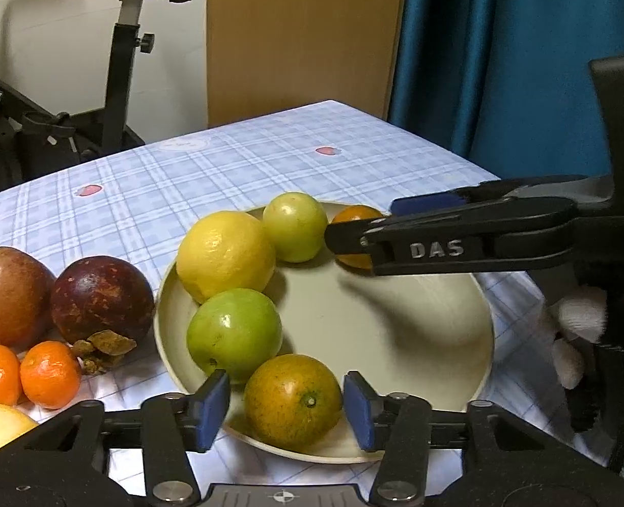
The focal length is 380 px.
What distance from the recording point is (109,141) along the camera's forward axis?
2.959 ft

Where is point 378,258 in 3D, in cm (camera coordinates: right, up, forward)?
(3.0, -0.2, 16.8)

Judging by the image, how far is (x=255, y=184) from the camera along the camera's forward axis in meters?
0.361

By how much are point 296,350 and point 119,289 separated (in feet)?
0.332

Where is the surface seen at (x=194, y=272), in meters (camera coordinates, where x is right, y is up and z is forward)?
(-0.062, -0.009, 0.196)

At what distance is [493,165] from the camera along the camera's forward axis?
0.505 m

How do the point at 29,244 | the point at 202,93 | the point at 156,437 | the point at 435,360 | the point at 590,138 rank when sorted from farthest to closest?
the point at 202,93
the point at 590,138
the point at 29,244
the point at 435,360
the point at 156,437

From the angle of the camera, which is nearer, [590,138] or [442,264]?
[442,264]

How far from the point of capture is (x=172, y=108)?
1144 millimetres

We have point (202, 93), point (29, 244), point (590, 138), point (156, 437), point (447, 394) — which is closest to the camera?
point (156, 437)

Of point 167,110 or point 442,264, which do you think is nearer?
point 442,264

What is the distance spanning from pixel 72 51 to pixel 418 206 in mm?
1268

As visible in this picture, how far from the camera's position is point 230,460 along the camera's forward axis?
15.7 centimetres

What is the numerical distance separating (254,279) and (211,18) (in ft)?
1.676

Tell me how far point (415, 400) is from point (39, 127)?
2.962 ft

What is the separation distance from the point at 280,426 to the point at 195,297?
0.099 m

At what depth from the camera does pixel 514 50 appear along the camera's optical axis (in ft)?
1.314

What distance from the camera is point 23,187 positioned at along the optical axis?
347 mm

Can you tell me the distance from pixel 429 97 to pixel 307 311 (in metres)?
0.540

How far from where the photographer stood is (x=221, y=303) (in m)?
0.173

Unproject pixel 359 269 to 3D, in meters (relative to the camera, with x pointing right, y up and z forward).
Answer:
(0.033, -0.011, 0.265)

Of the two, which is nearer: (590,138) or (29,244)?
(29,244)

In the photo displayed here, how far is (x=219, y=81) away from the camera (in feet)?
1.904
